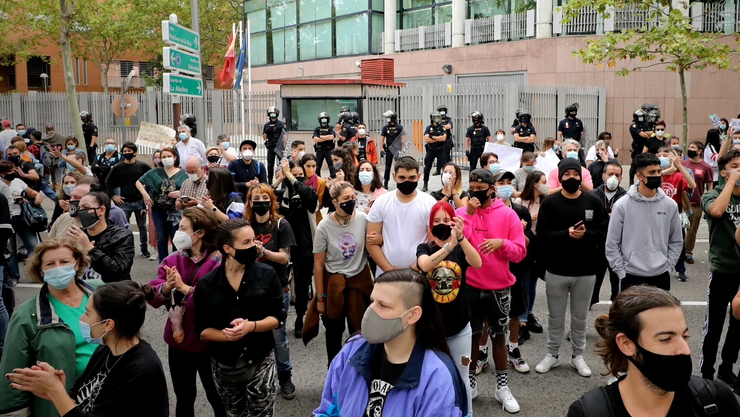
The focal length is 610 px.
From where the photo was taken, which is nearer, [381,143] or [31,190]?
[31,190]

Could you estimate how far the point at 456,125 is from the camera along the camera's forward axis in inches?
843

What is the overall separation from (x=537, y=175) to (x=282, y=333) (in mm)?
3298

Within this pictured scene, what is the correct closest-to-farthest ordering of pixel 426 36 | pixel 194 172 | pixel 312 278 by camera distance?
pixel 312 278 → pixel 194 172 → pixel 426 36

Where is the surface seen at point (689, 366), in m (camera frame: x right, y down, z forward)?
(1.14, 0.57, 2.07)

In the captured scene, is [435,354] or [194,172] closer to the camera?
[435,354]

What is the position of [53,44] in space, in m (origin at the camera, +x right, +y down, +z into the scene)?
(-20.65, -10.89, 43.14)

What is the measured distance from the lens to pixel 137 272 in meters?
10.4

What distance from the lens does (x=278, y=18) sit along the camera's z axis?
36536 mm

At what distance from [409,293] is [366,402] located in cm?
49

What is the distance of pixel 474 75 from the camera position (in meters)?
25.9

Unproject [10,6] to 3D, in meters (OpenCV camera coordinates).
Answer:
(-18.66, -10.65, 34.49)

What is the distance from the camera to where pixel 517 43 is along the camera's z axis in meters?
24.0

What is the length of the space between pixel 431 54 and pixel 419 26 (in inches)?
80.4

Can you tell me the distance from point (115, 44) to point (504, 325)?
39356mm

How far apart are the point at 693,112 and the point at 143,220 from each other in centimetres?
1922

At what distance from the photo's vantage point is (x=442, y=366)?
263cm

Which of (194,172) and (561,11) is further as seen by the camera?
(561,11)

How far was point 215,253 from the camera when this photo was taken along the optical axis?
482cm

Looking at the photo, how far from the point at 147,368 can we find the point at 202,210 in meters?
1.67

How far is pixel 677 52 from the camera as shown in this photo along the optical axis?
13.6m

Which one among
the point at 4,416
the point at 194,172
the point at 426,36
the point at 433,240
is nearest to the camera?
the point at 4,416

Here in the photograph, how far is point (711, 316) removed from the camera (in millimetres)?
5371
